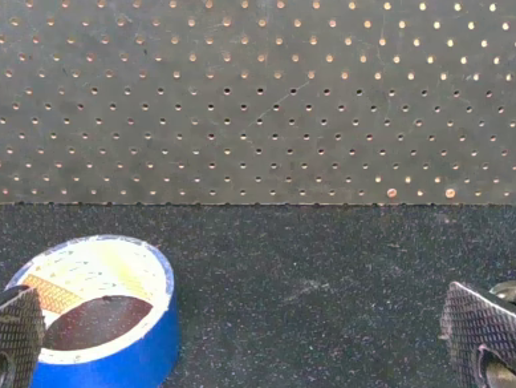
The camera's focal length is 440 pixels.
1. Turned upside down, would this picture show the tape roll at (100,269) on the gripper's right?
yes
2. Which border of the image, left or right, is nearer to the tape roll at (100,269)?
left
